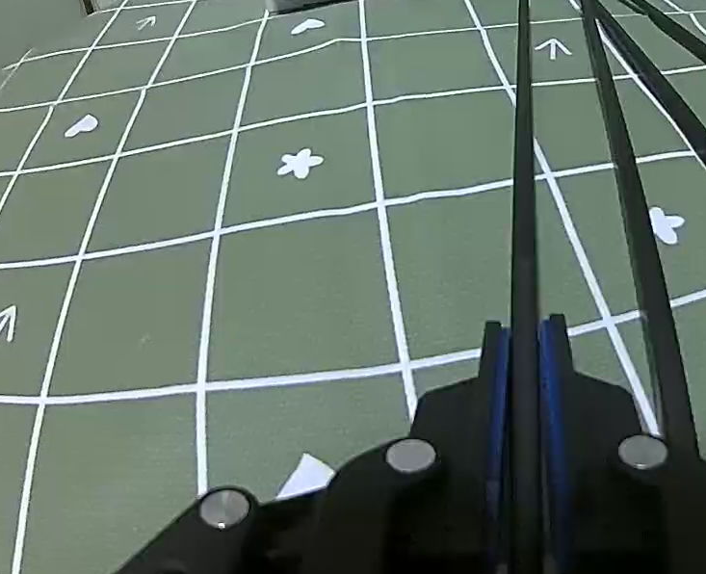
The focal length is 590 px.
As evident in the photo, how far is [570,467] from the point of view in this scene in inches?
2.79

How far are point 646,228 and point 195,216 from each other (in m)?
0.130

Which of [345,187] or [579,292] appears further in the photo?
[345,187]

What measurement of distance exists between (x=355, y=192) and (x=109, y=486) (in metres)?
0.105

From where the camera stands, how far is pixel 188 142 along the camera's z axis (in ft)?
0.669

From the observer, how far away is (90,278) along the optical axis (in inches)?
6.59

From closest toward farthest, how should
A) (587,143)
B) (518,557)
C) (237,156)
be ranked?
(518,557) → (587,143) → (237,156)

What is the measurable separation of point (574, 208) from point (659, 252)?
0.088 feet

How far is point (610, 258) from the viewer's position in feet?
0.454

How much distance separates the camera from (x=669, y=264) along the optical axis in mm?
133

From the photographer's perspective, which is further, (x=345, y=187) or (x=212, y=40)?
(x=212, y=40)

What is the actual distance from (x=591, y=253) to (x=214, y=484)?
10.6cm

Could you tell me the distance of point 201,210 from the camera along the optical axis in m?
0.178

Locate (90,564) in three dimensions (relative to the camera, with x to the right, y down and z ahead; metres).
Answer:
(-0.061, 0.061, 0.111)

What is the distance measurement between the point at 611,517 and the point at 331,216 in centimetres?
11.9

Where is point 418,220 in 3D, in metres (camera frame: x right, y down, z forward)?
(0.018, -0.018, 0.159)

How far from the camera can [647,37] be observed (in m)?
0.205

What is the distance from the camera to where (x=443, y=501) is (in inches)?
2.82

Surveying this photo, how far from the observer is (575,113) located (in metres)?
0.177

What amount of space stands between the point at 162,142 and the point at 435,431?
164mm

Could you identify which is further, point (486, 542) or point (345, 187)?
point (345, 187)

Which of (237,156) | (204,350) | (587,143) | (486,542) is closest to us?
(486,542)

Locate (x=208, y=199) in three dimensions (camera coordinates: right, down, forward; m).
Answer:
(-0.046, -0.025, 0.181)
